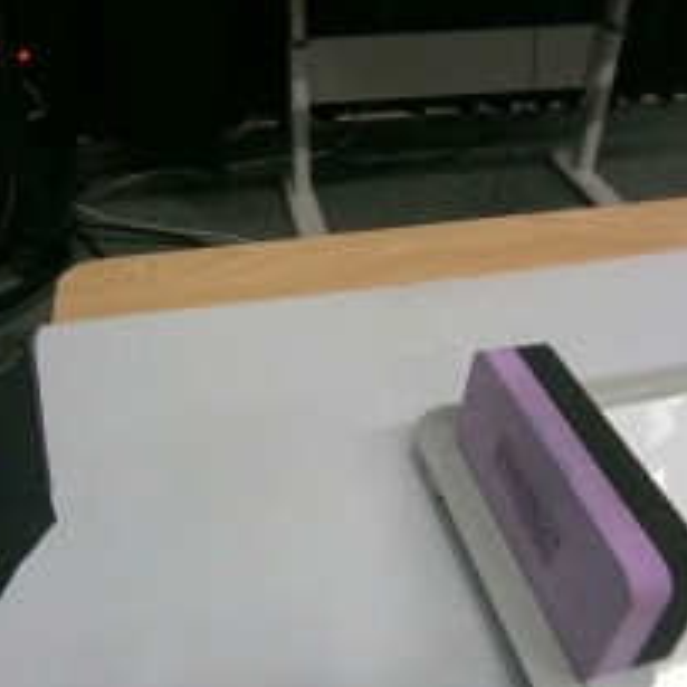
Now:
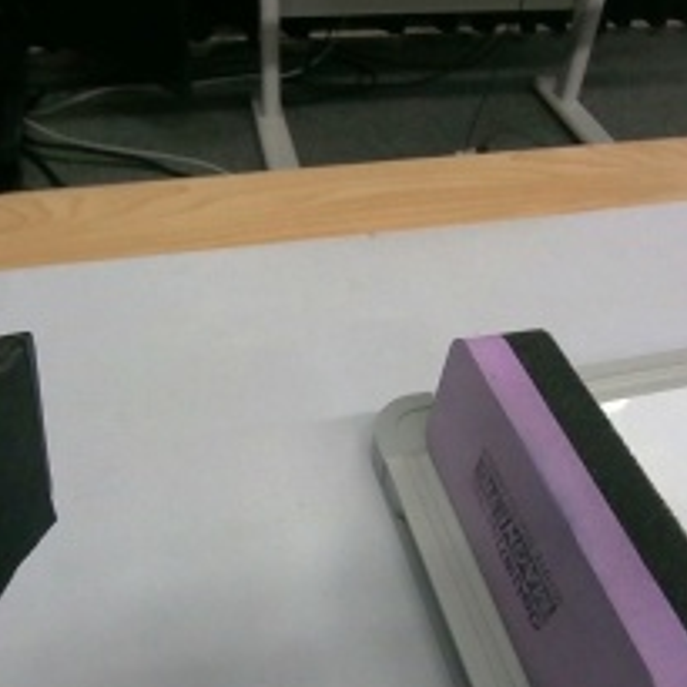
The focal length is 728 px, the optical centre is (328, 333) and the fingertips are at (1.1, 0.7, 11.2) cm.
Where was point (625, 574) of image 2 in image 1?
[606, 506]
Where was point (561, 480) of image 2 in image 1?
[559, 445]
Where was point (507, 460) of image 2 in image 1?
[518, 437]
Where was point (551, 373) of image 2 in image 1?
[552, 374]
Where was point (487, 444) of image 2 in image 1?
[503, 428]
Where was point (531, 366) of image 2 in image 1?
[537, 370]
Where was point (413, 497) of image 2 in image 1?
[448, 483]
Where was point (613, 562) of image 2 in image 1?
[598, 498]
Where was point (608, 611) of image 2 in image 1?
[593, 530]
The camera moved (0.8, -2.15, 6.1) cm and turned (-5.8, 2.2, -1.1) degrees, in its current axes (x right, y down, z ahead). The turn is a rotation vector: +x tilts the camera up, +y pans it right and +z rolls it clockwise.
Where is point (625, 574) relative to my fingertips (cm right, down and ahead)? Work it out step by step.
Same point in image 1: (606, 506)
Lens distortion: small
Without the rotation = (606, 506) rotated by (5.8, -2.2, 1.1) degrees = (567, 433)
Shift in y = 433 - 574 = -141 px
Pixels from centre = 433 - 333 = 100 px
Depth = (focal length × move down - pixels from centre × move ahead) / shift = (728 × (-2.15) - 100 × 6.1) / (-141) = (-1565.2 - 610) / (-141) = -2175.2 / (-141) = 15.4 cm
Right of the camera = (x - centre x) × depth / focal length = (625 - 328) × 15.4 / 728 = 6.3 cm
Down from the camera = (y - centre y) × depth / focal length = (574 - 333) × 15.4 / 728 = 5.1 cm
From the fingertips = (right, down, depth) - fingertips = (6.3, 5.1, 15.4) - (1.1, 0.7, 11.2) = (5.2, 4.4, 4.2) cm
Between the fingers? no
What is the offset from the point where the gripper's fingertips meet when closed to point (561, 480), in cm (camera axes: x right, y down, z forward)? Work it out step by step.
Same point in image 1: (559, 445)
Lens distortion: small
Without the rotation = (559, 445) rotated by (5.8, -2.2, 1.1) degrees = (525, 374)
Shift in y = 374 - 480 = -106 px
Pixels from centre = 374 - 333 = 41 px
Depth = (focal length × move down - pixels from centre × move ahead) / shift = (728 × (-2.15) - 41 × 6.1) / (-106) = (-1565.2 - 250.1) / (-106) = -1815.3 / (-106) = 17.1 cm
Right of the camera = (x - centre x) × depth / focal length = (561 - 328) × 17.1 / 728 = 5.5 cm
Down from the camera = (y - centre y) × depth / focal length = (480 - 333) × 17.1 / 728 = 3.5 cm
From the fingertips = (right, down, depth) - fingertips = (5.5, 3.5, 17.1) - (1.1, 0.7, 11.2) = (4.4, 2.8, 5.9) cm
Between the fingers? no
